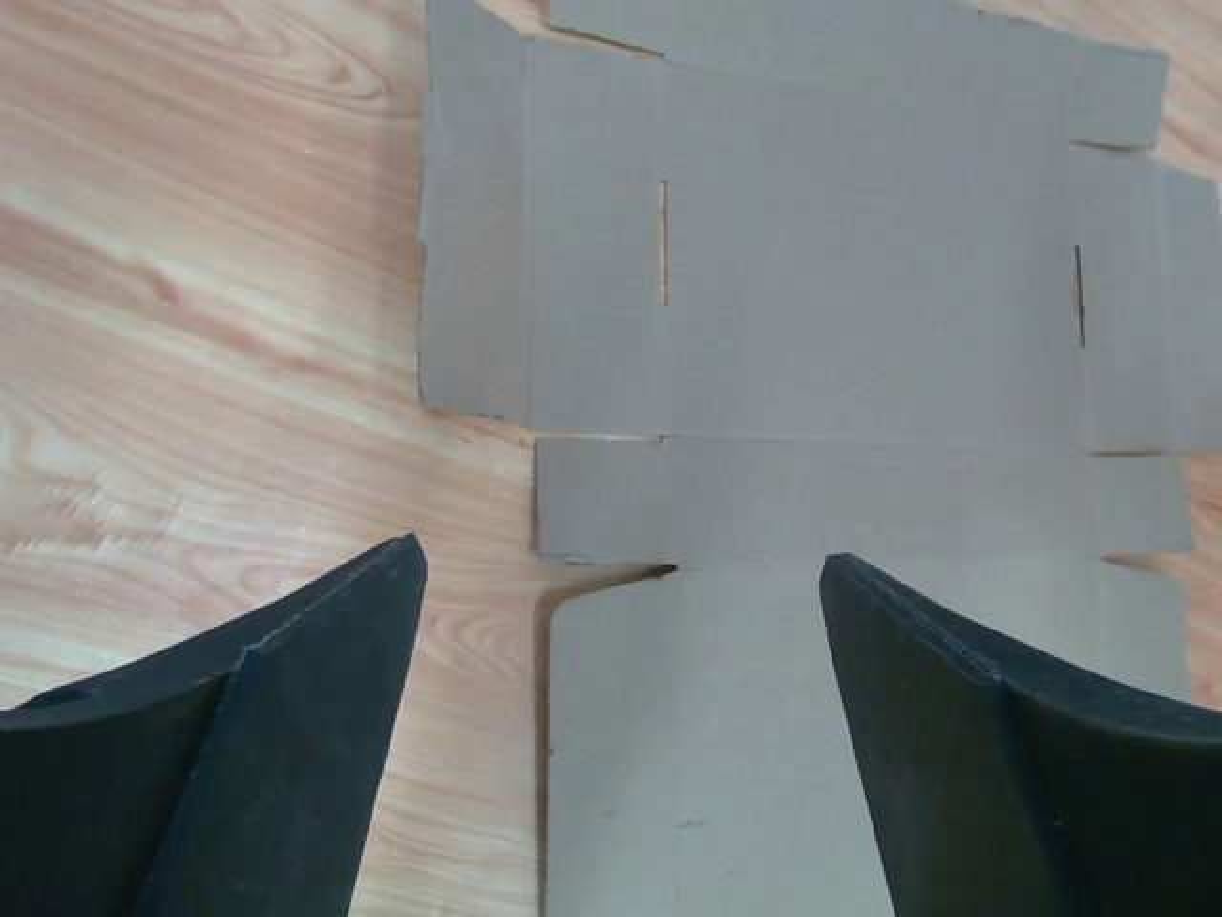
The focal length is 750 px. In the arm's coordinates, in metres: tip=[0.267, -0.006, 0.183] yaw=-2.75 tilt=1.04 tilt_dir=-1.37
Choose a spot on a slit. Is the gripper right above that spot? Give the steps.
Slit: pixel (663, 205)
Going straight down, the gripper lands at: (494, 561)
Gap right in the picture ≈ 0.070 m
Gap up in the picture ≈ 0.168 m
Picture right, in the arm's axes = (cos(yaw), sin(yaw)) = (cos(-2.75), sin(-2.75)) = (-0.924, -0.382)
Picture up, in the arm's axes = (-sin(yaw), cos(yaw)) = (0.382, -0.924)
Move = gap right · picture right + gap up · picture up = 0.070 · (-0.924, -0.382) + 0.168 · (0.382, -0.924) = (-0.001, -0.182) m
Target = tip + move = (0.267, -0.006) + (-0.001, -0.182) = (0.266, -0.188) m
Distance to move = √((-0.001)² + (-0.182)²) = 0.182 m
Lined up (within 0.02 m)? 0.182 ≥ 0.02, so no
